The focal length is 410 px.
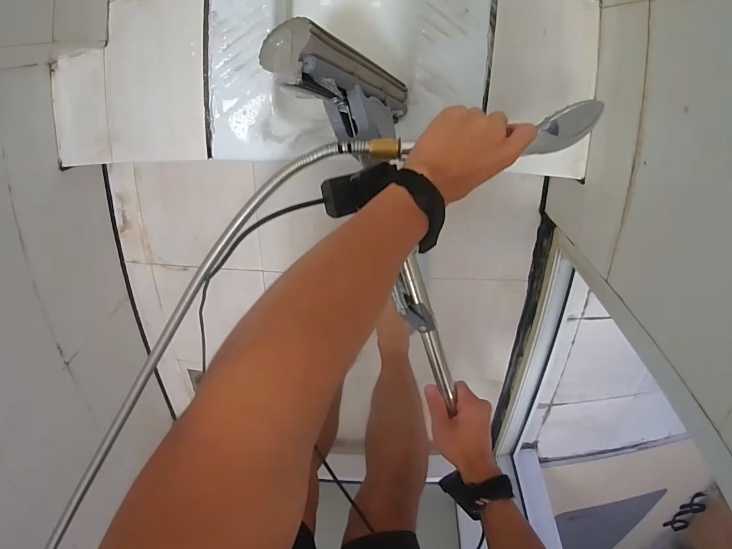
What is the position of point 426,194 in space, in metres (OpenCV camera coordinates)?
(0.045, -0.059, 0.300)

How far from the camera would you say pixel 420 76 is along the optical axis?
53.0 centimetres

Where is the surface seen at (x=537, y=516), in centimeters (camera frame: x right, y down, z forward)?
(42.0, 63.1, 84.2)

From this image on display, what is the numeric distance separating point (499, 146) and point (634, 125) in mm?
261

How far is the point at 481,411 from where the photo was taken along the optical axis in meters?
0.449

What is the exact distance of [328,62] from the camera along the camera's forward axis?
34.9 cm

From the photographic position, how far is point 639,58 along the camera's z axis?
0.378 m

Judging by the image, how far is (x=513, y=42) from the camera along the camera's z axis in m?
0.490

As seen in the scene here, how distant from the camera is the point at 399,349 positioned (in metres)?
0.763

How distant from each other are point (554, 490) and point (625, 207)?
1172 mm

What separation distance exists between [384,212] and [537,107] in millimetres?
409

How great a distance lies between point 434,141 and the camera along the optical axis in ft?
1.052

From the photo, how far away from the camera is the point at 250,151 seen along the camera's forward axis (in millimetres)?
599

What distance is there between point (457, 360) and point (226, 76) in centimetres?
79.7

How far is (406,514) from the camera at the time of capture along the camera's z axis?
1.588 ft

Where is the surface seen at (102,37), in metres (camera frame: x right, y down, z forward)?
(-0.450, -0.375, 0.488)
